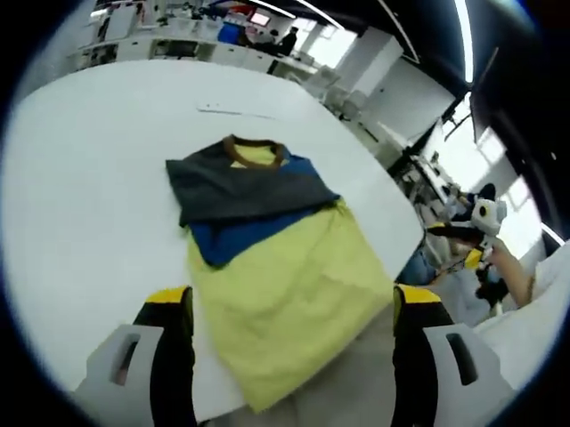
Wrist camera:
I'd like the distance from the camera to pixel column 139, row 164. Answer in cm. 23 centimetres
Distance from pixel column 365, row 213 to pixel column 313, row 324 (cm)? 32 centimetres
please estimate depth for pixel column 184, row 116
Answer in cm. 36 centimetres
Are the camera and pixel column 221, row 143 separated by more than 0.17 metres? yes
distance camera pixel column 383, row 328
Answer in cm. 26 centimetres
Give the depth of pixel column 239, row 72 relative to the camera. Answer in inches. 30 inches
